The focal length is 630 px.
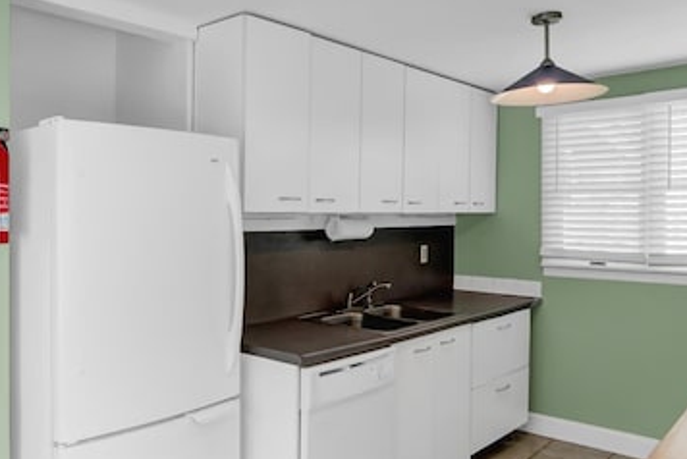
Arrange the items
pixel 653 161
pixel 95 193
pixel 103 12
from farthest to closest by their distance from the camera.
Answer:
pixel 653 161 > pixel 103 12 > pixel 95 193

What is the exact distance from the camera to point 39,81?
2600mm

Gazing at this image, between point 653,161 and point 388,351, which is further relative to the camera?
point 653,161

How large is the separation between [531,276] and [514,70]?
4.48 ft

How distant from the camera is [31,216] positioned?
1.93 metres

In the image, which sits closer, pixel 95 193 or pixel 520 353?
pixel 95 193

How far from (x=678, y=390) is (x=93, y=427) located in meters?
3.38

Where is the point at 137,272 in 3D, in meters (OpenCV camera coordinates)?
(-0.69, 0.15, 2.02)

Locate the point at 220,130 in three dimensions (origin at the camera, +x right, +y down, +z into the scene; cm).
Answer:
(-55, -44, 273)

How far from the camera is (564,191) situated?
4281mm

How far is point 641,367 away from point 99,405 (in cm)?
330

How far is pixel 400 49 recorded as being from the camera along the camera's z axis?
336 centimetres

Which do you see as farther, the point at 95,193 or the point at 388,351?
the point at 388,351

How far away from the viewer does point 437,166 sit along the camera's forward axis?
13.0 ft

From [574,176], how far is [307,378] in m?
2.58

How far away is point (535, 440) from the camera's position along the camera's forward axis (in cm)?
426

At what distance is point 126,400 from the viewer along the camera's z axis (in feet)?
6.52

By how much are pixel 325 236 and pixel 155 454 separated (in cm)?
178

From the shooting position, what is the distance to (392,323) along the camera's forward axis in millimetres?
3539

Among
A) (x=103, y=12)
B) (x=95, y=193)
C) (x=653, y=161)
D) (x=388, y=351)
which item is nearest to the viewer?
(x=95, y=193)

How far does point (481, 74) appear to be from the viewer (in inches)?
158

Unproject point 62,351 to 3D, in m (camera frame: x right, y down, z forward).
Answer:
(-0.87, 0.38, 1.83)

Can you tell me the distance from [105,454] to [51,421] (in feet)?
0.68
